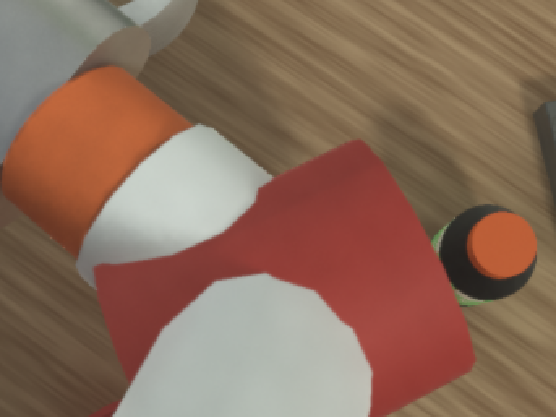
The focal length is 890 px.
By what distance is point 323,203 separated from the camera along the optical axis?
0.306 m

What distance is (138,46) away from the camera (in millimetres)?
364

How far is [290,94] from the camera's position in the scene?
20.76 inches

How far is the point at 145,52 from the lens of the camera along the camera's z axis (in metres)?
0.373

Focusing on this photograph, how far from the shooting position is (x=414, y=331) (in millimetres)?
298

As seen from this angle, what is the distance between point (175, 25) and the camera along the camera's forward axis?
519 mm

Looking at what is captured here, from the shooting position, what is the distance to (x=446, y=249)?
436 mm

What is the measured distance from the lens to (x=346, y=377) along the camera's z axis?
0.276 meters

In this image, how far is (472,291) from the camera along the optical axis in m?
0.433
